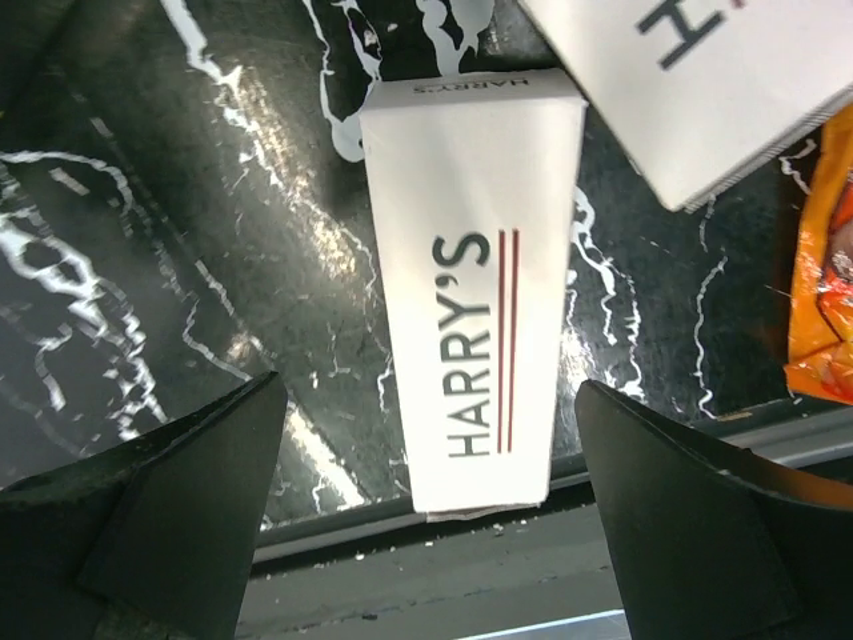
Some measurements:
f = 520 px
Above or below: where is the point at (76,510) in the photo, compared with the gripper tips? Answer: In the photo, the point at (76,510) is below the gripper tips.
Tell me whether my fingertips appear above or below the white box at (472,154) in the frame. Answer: In the frame, the fingertips are below the white box at (472,154).
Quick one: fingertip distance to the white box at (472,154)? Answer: Looks like 6.6 cm.
